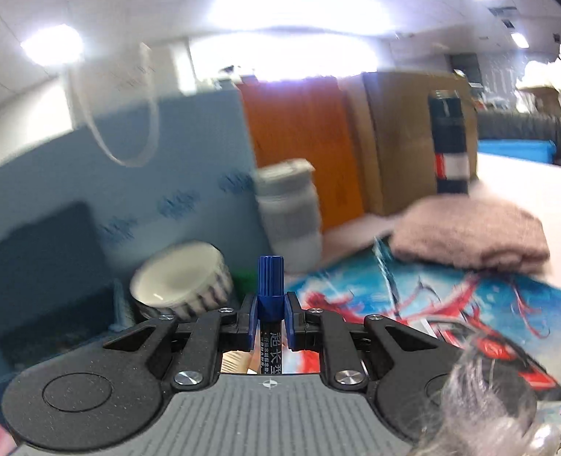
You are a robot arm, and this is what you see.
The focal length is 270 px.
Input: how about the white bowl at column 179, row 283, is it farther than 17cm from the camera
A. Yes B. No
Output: A
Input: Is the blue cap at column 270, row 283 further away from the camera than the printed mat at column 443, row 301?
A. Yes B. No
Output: B
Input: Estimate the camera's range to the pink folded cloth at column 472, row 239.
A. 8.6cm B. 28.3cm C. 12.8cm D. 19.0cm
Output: B
